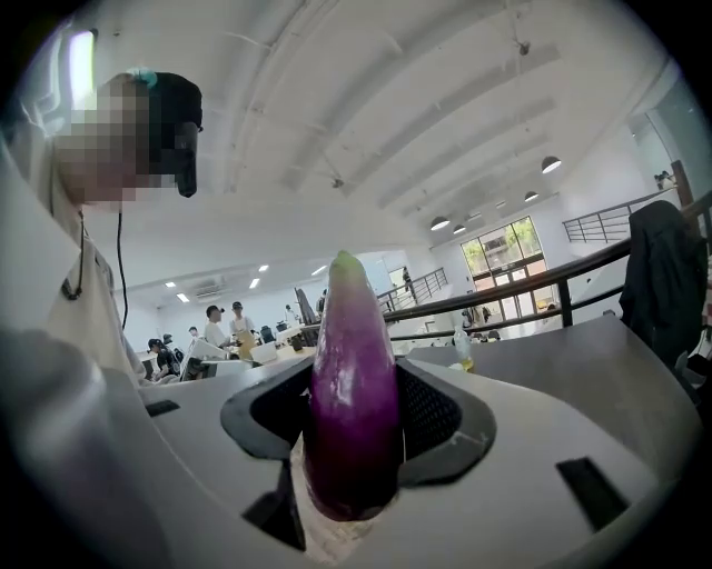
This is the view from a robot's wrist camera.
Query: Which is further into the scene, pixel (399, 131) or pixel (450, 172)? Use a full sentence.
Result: Out of pixel (399, 131) and pixel (450, 172), the one further from the camera is pixel (450, 172).
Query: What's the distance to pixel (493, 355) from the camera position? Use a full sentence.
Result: From where the picture was taken, pixel (493, 355) is about 0.65 metres away.
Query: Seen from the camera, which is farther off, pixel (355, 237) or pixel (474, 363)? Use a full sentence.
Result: Given pixel (355, 237) and pixel (474, 363), the farther one from the lens is pixel (355, 237).
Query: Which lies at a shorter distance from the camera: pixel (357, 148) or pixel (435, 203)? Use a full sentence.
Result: In the depth comparison of pixel (357, 148) and pixel (435, 203), the closer one is pixel (357, 148).
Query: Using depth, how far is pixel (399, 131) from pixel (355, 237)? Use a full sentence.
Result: Pixel (399, 131) and pixel (355, 237) are 2.51 metres apart.
